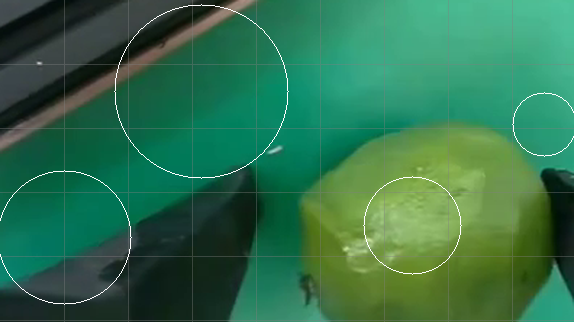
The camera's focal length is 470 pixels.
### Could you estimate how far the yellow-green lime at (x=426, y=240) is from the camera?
3.3 inches

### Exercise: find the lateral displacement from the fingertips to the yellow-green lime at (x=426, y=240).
0.1 inches right

